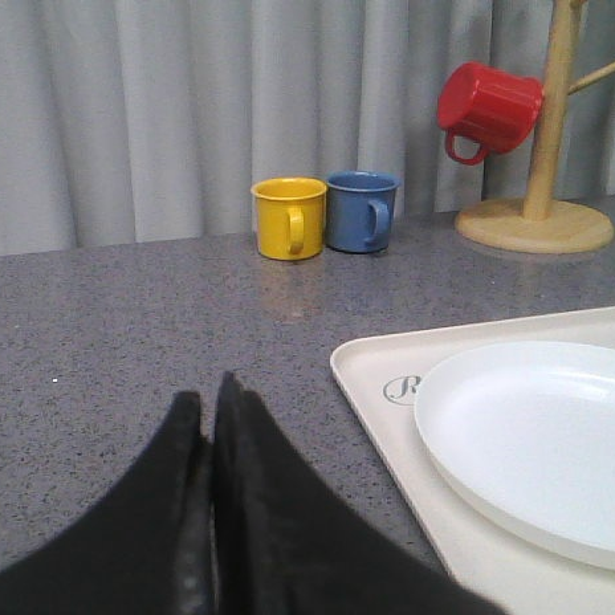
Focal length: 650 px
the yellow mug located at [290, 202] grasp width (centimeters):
6.6
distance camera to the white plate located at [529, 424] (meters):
0.390
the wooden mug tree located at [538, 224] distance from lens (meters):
0.682
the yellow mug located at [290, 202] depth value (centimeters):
62.6
